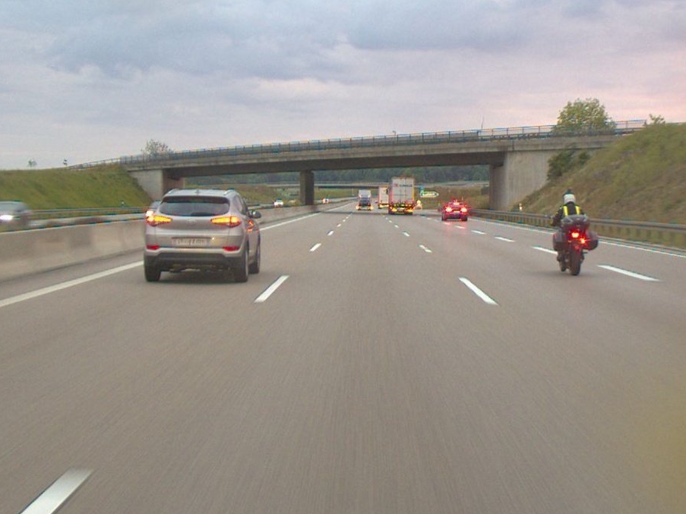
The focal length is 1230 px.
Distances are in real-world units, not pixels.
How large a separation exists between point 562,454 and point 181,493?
2456 mm

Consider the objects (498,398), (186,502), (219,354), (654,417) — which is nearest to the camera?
(186,502)

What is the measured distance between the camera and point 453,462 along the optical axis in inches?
298

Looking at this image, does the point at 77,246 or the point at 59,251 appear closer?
the point at 59,251

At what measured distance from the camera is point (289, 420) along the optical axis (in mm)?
9003

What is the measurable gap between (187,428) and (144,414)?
630 mm

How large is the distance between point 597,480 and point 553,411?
2338 millimetres

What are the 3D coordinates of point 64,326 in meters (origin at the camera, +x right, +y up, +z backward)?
(-3.46, -0.83, -15.51)

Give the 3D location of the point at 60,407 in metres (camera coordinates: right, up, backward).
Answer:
(-2.17, -1.10, -9.59)

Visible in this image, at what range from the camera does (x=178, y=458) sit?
25.3 feet

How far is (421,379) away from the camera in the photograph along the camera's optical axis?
11.1 m

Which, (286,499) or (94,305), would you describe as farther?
(94,305)

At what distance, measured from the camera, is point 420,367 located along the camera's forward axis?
39.0 feet

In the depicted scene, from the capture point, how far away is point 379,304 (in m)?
19.1

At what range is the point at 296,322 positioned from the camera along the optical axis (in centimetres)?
1620

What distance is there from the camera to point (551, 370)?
1169 cm

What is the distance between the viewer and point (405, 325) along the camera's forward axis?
15711 mm

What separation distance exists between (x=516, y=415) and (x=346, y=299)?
35.7 feet

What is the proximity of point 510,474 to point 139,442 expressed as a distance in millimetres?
2514

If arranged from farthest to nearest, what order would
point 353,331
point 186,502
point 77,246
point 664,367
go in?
point 77,246 > point 353,331 > point 664,367 > point 186,502

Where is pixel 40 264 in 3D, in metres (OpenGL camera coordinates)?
(-5.96, -0.14, -24.52)

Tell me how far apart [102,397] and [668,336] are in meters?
7.38
